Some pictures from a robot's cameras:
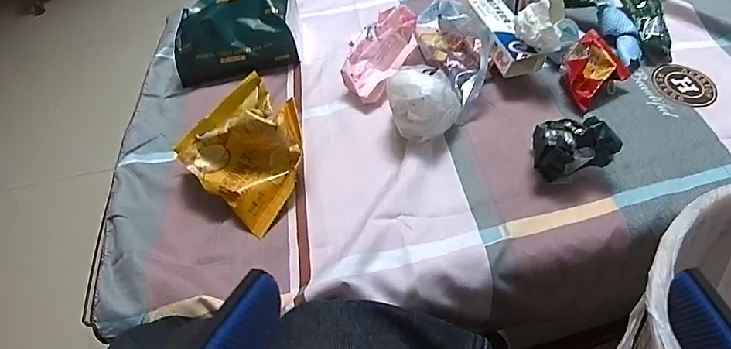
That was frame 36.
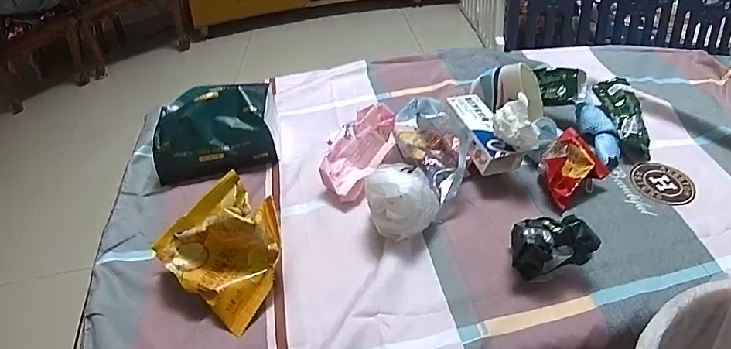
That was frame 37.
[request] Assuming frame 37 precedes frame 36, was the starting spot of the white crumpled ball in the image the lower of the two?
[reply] Yes
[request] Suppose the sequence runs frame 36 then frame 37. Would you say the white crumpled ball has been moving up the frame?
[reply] No
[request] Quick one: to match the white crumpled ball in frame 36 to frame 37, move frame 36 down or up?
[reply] Down
